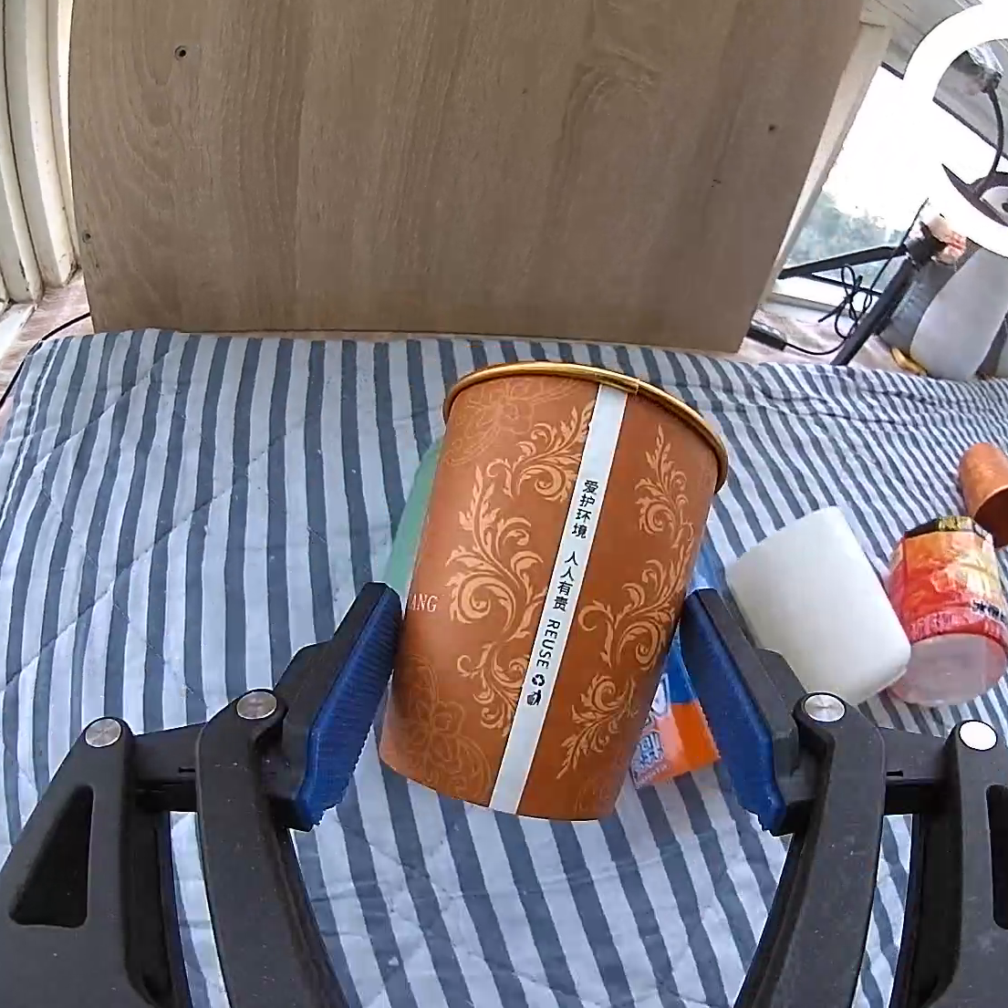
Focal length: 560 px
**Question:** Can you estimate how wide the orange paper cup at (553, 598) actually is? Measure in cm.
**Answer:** Around 5.3 cm

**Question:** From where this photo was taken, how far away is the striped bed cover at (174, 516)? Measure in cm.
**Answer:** Around 23.9 cm

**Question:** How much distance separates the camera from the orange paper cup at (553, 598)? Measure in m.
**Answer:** Around 0.096 m

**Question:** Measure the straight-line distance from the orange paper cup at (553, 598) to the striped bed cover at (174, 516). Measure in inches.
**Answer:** Around 9.3 in

